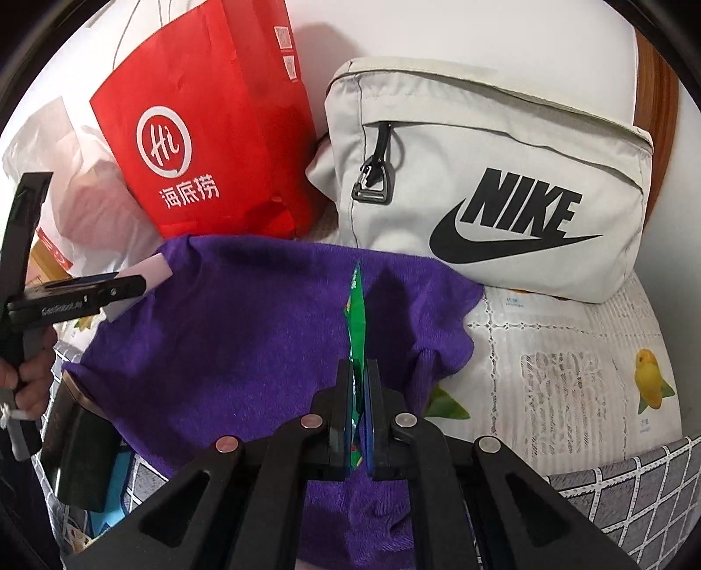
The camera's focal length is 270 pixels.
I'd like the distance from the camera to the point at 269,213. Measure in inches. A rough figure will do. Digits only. 10
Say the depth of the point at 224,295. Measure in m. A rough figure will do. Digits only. 0.25
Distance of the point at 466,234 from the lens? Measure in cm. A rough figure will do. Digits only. 18
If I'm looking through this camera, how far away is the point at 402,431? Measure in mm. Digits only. 73
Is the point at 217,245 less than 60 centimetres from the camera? yes
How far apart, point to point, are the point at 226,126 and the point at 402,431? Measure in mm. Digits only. 242
